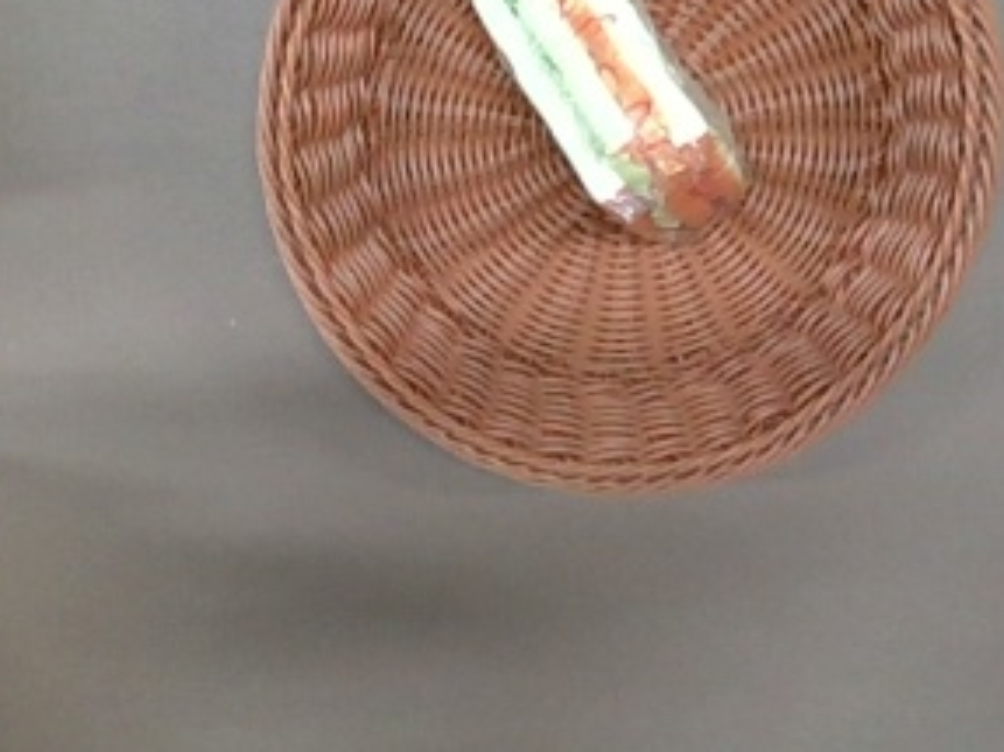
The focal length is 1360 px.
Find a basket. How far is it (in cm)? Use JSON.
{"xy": [585, 355], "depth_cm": 60.4}
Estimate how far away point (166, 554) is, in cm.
65.6
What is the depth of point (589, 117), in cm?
47.4
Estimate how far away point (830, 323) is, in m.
0.58
